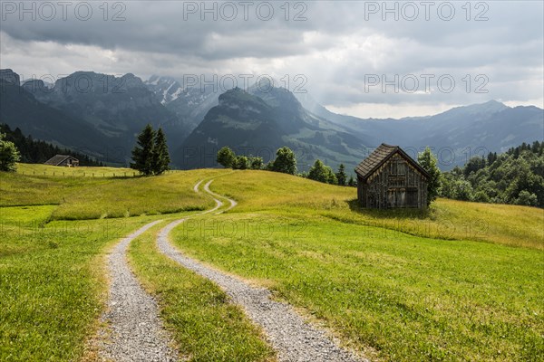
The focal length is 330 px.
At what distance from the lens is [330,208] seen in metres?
55.7

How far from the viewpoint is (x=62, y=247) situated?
90.3 feet

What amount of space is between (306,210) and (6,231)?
38.3 m

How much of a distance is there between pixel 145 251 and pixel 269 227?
17459 mm

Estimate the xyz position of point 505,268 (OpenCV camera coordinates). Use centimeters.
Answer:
(1937, 726, 2766)

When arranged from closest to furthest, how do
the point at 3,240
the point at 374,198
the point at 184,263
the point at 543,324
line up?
1. the point at 543,324
2. the point at 184,263
3. the point at 3,240
4. the point at 374,198

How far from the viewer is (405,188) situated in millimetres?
58219

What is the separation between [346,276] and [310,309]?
20.2ft

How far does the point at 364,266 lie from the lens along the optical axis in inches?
904

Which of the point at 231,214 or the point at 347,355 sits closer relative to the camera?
the point at 347,355

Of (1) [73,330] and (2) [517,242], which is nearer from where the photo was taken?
(1) [73,330]

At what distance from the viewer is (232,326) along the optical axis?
12.4 m

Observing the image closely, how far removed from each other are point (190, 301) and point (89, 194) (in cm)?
5983

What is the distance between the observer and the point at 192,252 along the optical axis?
84.7 ft

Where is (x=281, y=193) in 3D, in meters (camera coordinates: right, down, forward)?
(2.27, 2.91, 79.31)

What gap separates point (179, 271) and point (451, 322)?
13.9 m

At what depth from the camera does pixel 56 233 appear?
1362 inches

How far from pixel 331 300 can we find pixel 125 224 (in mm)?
35408

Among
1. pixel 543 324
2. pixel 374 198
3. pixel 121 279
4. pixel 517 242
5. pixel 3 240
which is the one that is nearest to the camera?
pixel 543 324

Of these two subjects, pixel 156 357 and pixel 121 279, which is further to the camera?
pixel 121 279

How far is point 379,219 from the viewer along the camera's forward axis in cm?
5069

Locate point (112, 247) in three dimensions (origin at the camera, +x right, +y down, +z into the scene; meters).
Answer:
(-13.12, 5.49, 27.48)

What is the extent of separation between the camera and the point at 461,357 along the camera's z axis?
36.0 feet
